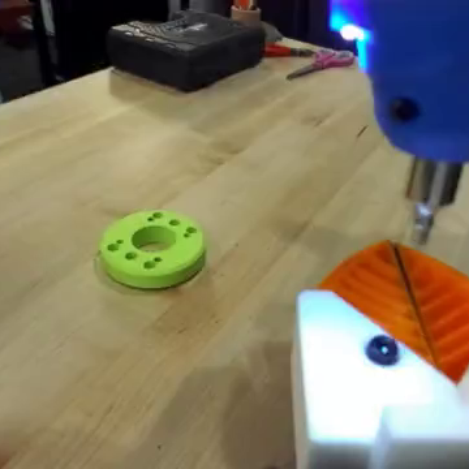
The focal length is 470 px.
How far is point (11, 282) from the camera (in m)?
0.38
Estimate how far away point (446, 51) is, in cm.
8.1
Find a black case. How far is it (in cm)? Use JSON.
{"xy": [183, 52], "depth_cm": 68.9}
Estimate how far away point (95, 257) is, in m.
0.41
